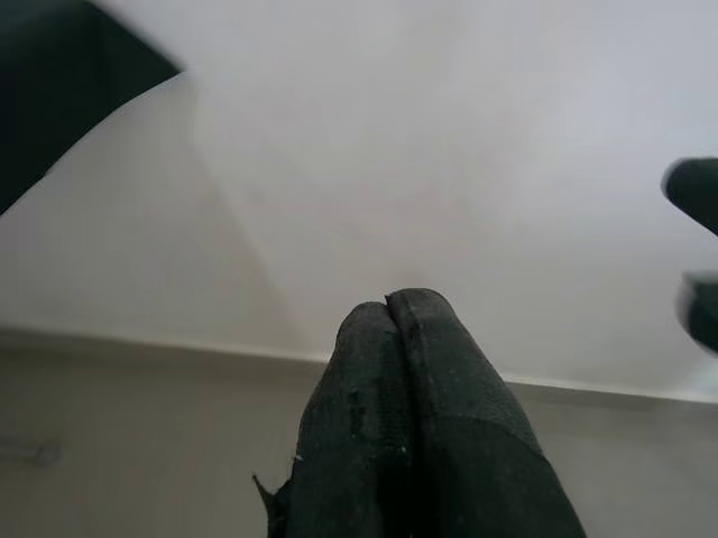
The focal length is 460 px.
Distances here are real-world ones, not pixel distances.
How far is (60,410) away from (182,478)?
25.6cm

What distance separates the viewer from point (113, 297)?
809 mm

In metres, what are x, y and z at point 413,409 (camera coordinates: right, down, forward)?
(0.007, 0.020, 0.064)

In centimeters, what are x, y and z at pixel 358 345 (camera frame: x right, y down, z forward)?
(-0.1, 1.3, 7.4)

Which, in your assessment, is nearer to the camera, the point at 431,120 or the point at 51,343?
the point at 431,120

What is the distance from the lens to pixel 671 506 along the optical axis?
89.6cm

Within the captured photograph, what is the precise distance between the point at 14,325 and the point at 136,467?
0.360 meters

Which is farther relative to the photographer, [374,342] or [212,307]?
[212,307]

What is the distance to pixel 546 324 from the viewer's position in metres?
0.834

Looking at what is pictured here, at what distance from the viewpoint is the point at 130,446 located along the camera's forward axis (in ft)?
2.679

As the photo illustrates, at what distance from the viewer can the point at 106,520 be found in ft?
2.567

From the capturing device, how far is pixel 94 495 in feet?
2.593

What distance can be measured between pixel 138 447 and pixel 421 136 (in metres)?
0.724

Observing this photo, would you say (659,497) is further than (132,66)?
Yes

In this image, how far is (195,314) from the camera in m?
0.834

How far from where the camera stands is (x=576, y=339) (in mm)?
859

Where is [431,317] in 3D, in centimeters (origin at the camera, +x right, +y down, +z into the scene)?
(1.2, 0.9, 8.0)

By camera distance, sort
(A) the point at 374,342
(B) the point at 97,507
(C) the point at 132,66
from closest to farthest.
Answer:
(A) the point at 374,342, (C) the point at 132,66, (B) the point at 97,507

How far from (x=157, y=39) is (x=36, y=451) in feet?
2.406

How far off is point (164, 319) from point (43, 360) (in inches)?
9.89

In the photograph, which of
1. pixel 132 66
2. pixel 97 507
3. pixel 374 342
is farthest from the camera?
pixel 97 507

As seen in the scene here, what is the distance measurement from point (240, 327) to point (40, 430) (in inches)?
15.33

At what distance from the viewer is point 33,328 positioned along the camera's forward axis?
2.838ft
